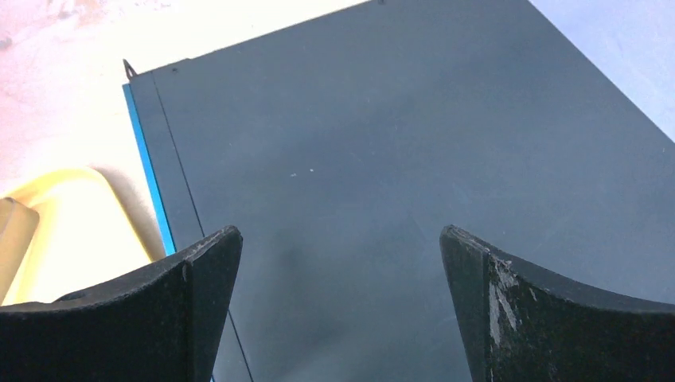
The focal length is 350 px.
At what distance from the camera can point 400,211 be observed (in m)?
0.188

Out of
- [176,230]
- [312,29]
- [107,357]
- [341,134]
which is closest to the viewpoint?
[107,357]

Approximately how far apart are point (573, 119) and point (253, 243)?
0.674 ft

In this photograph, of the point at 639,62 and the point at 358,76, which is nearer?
the point at 358,76

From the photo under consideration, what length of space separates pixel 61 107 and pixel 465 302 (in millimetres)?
316

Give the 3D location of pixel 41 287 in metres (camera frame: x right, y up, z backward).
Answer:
(-0.181, -0.054, -0.204)

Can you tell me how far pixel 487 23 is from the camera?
24.6cm

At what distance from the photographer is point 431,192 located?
19.3 centimetres

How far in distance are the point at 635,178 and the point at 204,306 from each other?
23.3 centimetres

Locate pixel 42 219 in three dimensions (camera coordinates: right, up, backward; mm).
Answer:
(-197, -15, -223)

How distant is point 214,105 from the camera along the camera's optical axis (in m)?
0.215

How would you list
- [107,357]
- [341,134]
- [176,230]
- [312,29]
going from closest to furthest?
[107,357] → [176,230] → [341,134] → [312,29]

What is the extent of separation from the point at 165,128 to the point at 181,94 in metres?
0.026

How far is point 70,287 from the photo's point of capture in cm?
20.5

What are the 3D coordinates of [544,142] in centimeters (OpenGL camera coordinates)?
(12.1, 3.2, -20.6)

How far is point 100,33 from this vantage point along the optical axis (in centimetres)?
29.8

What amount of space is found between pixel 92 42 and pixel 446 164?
311 mm

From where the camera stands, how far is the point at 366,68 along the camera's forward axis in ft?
0.751

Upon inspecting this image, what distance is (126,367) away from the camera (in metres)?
0.070

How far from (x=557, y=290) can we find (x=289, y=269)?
0.126 metres

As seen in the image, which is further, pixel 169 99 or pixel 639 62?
pixel 639 62

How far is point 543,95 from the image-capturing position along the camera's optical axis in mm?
221

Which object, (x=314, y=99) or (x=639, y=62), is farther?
(x=639, y=62)
